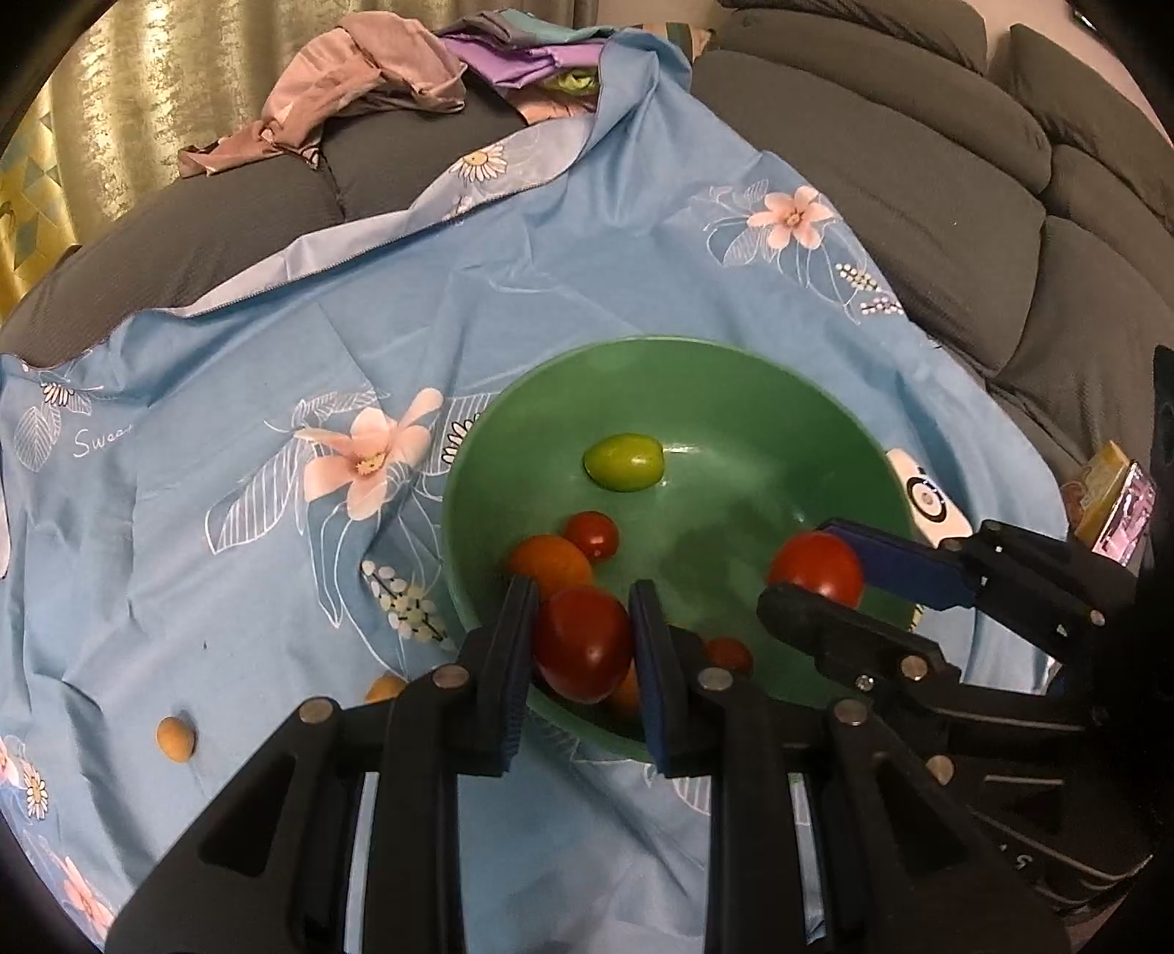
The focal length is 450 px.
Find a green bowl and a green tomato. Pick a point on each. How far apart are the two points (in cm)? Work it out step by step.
Green bowl: pixel (764, 459), depth ~ 25.3 cm
Green tomato: pixel (625, 461), depth ~ 24.8 cm
Difference in the image plane ~ 8.4 cm
Depth difference = 25.3 - 24.8 = 0.5 cm
Total distance = sqrt(difference in the image plane**2 + depth difference**2) = sqrt(8.4**2 + 0.5**2) = 8.4 cm
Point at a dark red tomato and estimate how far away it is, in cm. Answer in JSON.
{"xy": [817, 561], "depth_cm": 11.6}
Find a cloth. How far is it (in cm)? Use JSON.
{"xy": [226, 597], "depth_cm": 20.1}
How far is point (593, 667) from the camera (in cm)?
10.0
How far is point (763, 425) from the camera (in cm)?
24.5
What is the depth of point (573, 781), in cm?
16.5
